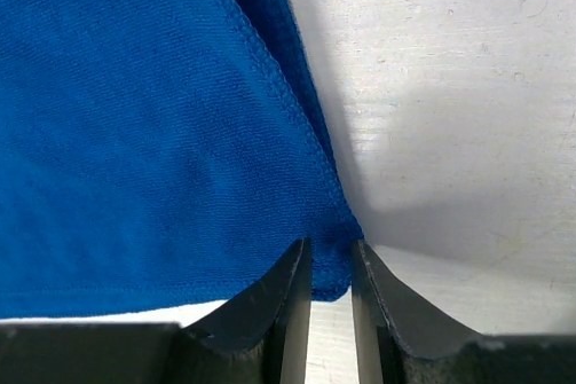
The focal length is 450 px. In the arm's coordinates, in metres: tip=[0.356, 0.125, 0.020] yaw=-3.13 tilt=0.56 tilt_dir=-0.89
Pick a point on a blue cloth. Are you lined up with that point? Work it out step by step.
Blue cloth: pixel (146, 155)
Spot straight below the gripper: (333, 246)
Offset right in the picture ≈ -0.067 m
Offset up in the picture ≈ 0.026 m
Picture right, in the arm's axes = (cos(yaw), sin(yaw)) = (cos(-3.13), sin(-3.13)) = (-1.000, -0.012)
Picture up, in the arm's axes = (-sin(yaw), cos(yaw)) = (0.012, -1.000)
Move = offset right · picture right + offset up · picture up = -0.067 · (-1.000, -0.012) + 0.026 · (0.012, -1.000) = (0.067, -0.025) m
Goal = tip + move = (0.356, 0.125) + (0.067, -0.025) = (0.423, 0.100) m
Length of the move = √(0.067² + (-0.025)²) = 0.072 m
Lined up (within 0.02 m)? 0.072 ≥ 0.02, so no
